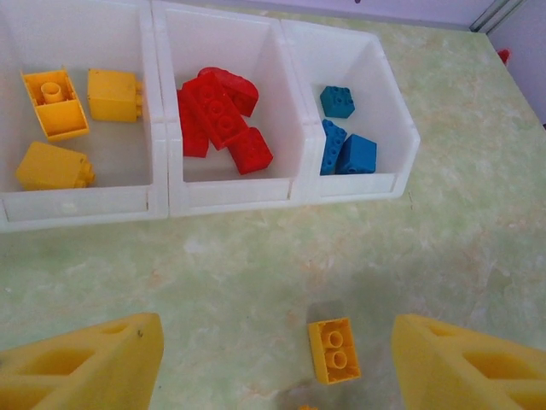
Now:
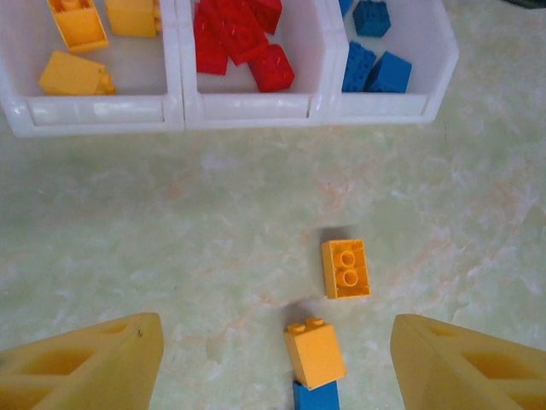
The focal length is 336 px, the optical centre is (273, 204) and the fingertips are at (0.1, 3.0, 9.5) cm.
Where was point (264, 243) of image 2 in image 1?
[251, 328]
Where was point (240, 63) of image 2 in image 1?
[221, 148]
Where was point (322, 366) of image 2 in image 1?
out of view
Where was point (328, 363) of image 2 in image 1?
out of view
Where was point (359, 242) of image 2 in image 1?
[345, 320]
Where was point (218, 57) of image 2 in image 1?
[199, 142]
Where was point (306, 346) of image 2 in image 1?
out of view
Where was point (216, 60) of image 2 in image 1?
[197, 144]
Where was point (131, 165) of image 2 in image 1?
[110, 254]
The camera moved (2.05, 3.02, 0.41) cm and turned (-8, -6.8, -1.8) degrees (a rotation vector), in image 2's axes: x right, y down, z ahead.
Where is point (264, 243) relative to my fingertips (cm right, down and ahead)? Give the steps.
Same point in image 1: (251, 328)
Lens distortion: small
With the camera's turn undone = (251, 328) rotated by (8, 6.8, 1.8) degrees = (288, 277)
Disparity in y = 277 − 243 = 34 px
Pixels from centre = 277 − 204 = 73 px
Depth = (focal length × move down − pixels from centre × move ahead) / disparity = (336 × 3.02 − 73 × 0.41) / 34 = (1014.72 − 29.93) / 34 = 984.79 / 34 = 29.0 cm
Right of the camera = (x − centre x) × depth / focal length = (264 − 273) × 29.0 / 336 = -0.8 cm
Down from the camera = (y − centre y) × depth / focal length = (243 − 204) × 29.0 / 336 = 3.4 cm
Offset = (right, down, depth) − fingertips = (-0.8, 3.4, 29.0) − (0.1, 3.0, 9.5) = (-0.9, 0.4, 19.5) cm
Would closing now pinch that exact spot? no
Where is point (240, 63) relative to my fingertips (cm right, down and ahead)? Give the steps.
Same point in image 1: (221, 148)
Lens distortion: small
With the camera's turn undone = (221, 148) rotated by (8, 6.8, 1.8) degrees = (263, 98)
Disparity in y = 98 − 63 = 35 px
Pixels from centre = 98 − 204 = -106 px
Depth = (focal length × move down − pixels from centre × move ahead) / disparity = (336 × 3.02 − (-106) × 0.41) / 35 = (1014.72 − (-43.46)) / 35 = 1058.18 / 35 = 30.2 cm
Right of the camera = (x − centre x) × depth / focal length = (240 − 273) × 30.2 / 336 = -3.0 cm
Down from the camera = (y − centre y) × depth / focal length = (63 − 204) × 30.2 / 336 = -12.7 cm
Offset = (right, down, depth) − fingertips = (-3.0, -12.7, 30.2) − (0.1, 3.0, 9.5) = (-3.1, -15.7, 20.7) cm
Would closing now pinch that exact spot? no
